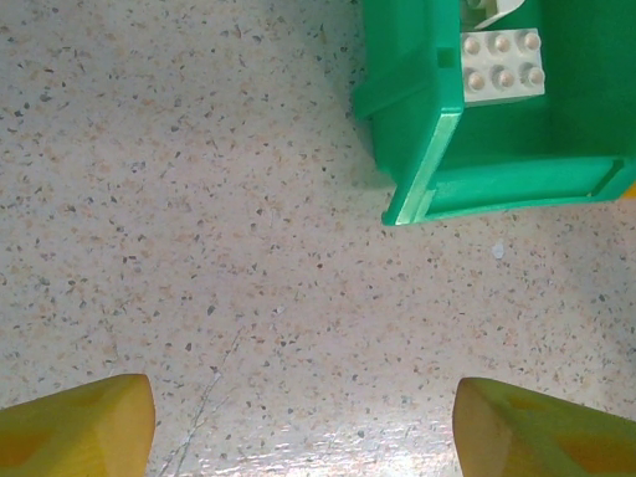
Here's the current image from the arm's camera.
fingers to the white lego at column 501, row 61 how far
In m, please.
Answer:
Something like 0.195 m.
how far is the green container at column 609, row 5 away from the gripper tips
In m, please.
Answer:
I estimate 0.227 m.
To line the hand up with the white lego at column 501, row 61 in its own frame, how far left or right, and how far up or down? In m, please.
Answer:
The gripper should go 0.091 m right and 0.039 m up.
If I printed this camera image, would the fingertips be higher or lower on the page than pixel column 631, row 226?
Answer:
The fingertips are lower in the camera image.
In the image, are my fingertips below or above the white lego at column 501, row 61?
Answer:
In the image, the fingertips are below the white lego at column 501, row 61.
